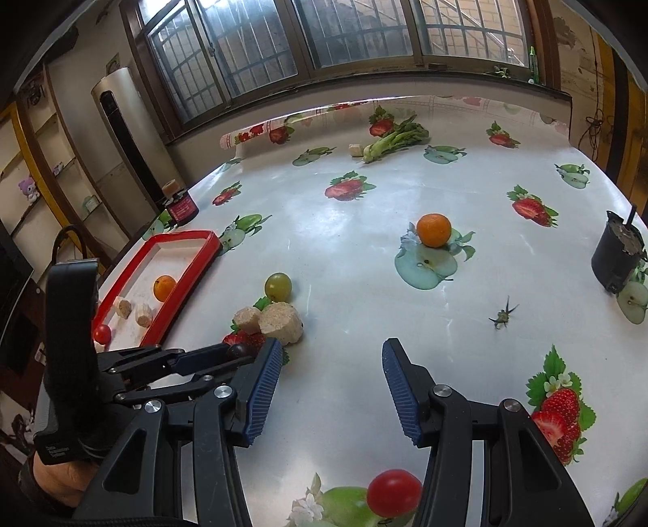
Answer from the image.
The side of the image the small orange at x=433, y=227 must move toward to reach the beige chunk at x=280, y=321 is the left.
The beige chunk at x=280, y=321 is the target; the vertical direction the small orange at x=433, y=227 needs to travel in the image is down.
